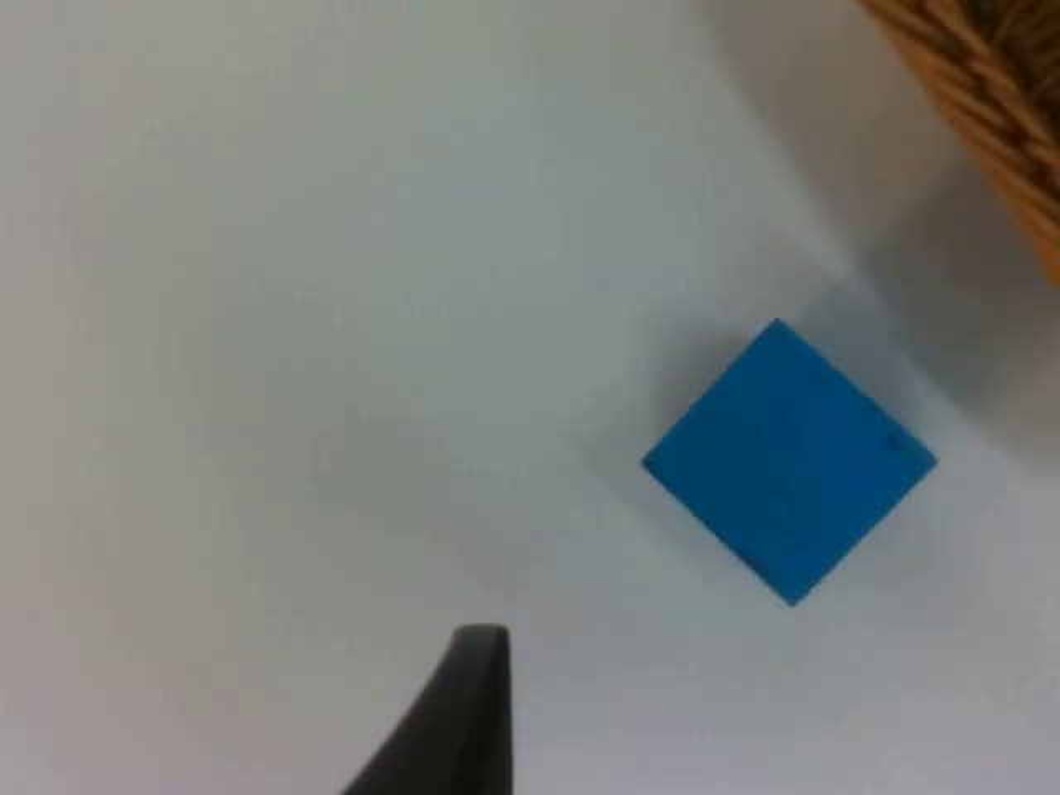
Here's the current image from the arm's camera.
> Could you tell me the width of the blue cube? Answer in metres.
About 0.048 m.
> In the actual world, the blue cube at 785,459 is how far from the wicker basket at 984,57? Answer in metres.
Just about 0.097 m.
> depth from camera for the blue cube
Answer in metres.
0.239 m or so.
